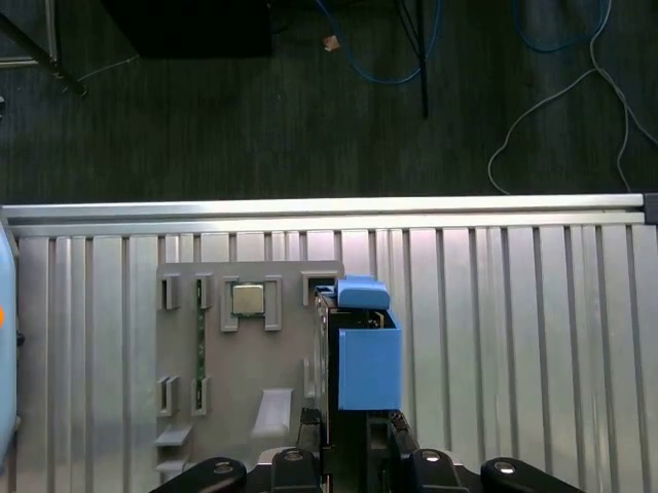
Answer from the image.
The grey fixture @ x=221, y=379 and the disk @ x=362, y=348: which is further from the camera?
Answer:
The grey fixture is farther.
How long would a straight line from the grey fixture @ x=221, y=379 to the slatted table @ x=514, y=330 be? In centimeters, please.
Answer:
My estimate is 33.9 cm.
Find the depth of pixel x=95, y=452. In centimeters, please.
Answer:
The camera is 43.4 cm from pixel x=95, y=452.
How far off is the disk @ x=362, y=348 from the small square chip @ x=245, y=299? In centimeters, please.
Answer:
32.5 cm or so.
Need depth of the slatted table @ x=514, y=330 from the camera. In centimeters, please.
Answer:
47.4 cm, roughly.
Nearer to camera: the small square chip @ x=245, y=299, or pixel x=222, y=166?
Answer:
The small square chip @ x=245, y=299 is closest.
